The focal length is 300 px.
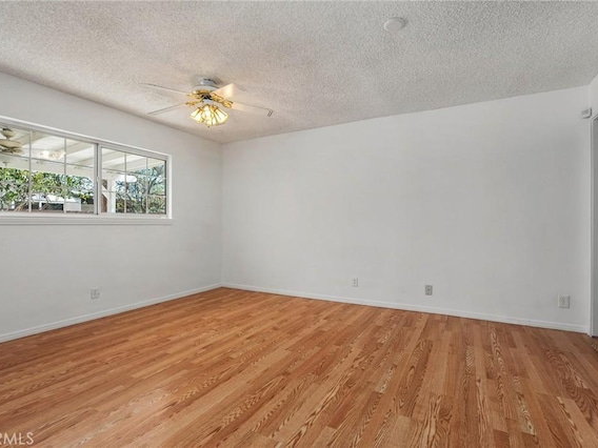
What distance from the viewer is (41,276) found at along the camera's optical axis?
3.23 metres

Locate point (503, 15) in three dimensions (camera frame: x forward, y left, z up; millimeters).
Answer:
(1977, -1425, 1450)

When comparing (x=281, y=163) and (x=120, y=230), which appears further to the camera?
(x=281, y=163)

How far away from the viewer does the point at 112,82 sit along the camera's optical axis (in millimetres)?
3122

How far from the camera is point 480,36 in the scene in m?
2.21

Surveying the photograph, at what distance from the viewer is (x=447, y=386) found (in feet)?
6.46

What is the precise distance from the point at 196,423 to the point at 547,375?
2.42 meters

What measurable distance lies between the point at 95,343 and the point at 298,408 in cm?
222

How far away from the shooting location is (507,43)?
229 centimetres

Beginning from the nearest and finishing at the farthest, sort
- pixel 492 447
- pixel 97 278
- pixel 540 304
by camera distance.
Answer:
pixel 492 447 < pixel 540 304 < pixel 97 278

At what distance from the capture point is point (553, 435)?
147cm

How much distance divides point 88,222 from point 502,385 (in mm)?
4353

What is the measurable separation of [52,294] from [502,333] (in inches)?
187

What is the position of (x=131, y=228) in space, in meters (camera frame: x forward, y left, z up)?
(4.05, 2.22, -0.06)

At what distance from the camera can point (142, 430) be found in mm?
1632

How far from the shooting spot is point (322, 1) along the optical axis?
1913 millimetres

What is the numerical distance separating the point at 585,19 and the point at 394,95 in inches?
63.7

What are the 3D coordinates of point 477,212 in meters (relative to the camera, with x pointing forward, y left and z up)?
(3.41, -2.13, 0.13)

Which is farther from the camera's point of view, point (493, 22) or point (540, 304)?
point (540, 304)

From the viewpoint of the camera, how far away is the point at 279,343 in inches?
110

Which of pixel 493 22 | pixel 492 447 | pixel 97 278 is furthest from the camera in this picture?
pixel 97 278

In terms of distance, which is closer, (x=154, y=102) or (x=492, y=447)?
(x=492, y=447)

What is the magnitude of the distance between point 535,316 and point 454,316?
2.67ft
